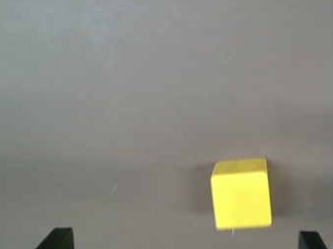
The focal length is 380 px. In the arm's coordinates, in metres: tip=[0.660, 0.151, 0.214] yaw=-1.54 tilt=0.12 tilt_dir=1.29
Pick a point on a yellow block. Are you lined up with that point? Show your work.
Yellow block: at (241, 194)
Going straight down, the gripper lands at: (228, 144)
Gap right in the image ≈ 0.015 m
Gap up in the image ≈ -0.035 m
Image right, in the arm's axes = (cos(yaw), sin(yaw)) = (cos(-1.54), sin(-1.54)) = (0.031, -1.000)
Image up, in the arm's axes = (-sin(yaw), cos(yaw)) = (1.000, 0.031)
Move = gap right * image right + gap up * image up = 0.015 * (0.031, -1.000) + (-0.035) * (1.000, 0.031) = (-0.035, -0.016) m
Goal = tip + move = (0.660, 0.151) + (-0.035, -0.016) = (0.625, 0.135) m
Distance to move = sqrt((-0.035)^2 + (-0.016)^2) = 0.038 m
Lined up (within 0.02 m)? 0.038 >= 0.02, so no
